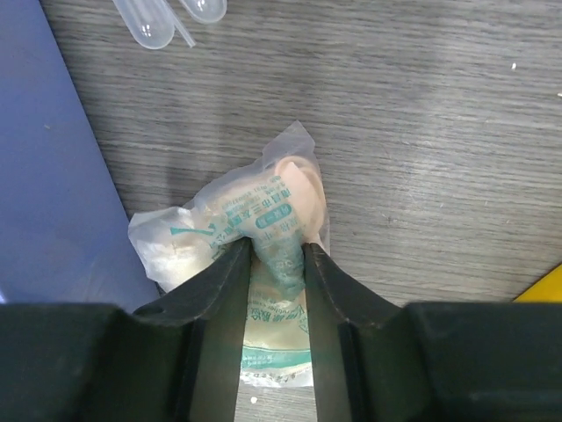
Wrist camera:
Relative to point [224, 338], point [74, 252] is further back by 4 cm.
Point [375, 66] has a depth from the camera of 13 cm.
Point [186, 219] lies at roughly 14 cm from the camera.
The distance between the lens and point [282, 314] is 14 cm.
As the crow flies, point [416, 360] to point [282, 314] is 12 cm.
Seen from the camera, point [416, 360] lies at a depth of 3 cm.
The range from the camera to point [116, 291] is 14 cm.
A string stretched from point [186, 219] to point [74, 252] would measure 4 cm.
